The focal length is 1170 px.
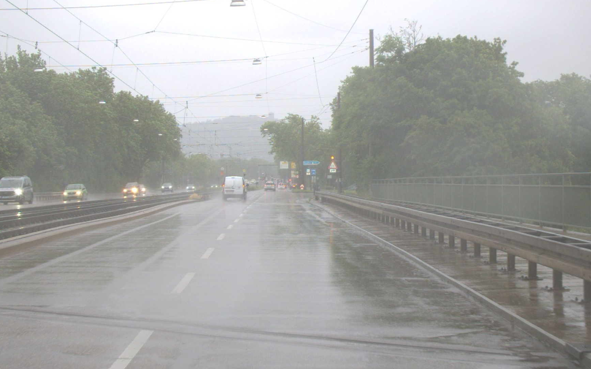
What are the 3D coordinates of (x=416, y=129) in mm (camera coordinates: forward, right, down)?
(74721, 7773, -3478)

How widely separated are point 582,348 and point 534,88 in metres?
63.7

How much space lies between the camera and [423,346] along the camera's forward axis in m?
10.5

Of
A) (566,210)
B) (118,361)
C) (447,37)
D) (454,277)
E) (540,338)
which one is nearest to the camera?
(118,361)

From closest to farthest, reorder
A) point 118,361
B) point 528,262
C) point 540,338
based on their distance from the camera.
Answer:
point 118,361 → point 540,338 → point 528,262

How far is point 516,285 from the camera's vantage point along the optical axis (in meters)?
14.9

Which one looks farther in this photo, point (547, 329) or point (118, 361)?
point (547, 329)

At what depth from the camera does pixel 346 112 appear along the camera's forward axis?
79861 mm

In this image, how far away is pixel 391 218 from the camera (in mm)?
36295

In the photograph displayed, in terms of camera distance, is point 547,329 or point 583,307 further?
point 583,307

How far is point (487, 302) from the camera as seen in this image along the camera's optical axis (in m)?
13.5

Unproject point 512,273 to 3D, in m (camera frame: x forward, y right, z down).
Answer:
(16.16, 3.00, 1.23)

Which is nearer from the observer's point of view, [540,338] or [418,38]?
[540,338]

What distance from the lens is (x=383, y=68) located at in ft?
252

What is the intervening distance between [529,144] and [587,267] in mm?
59586

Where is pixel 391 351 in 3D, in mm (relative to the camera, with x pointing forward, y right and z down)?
(10133, 834, 1439)

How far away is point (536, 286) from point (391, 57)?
6281cm

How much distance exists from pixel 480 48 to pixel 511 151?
36.2ft

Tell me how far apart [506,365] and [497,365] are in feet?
0.23

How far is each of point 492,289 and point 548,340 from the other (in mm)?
3813

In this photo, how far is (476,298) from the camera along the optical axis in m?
14.3

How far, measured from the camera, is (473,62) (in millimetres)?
75098

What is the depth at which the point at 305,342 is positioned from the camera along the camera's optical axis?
10.6 meters
